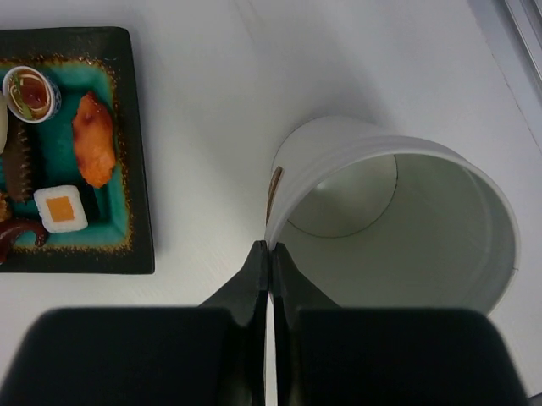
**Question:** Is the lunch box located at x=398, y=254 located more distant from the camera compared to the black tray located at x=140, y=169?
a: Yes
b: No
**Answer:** b

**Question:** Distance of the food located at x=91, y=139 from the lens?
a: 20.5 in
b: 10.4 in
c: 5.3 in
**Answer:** b

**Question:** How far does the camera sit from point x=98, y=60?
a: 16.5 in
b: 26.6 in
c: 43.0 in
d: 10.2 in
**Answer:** d

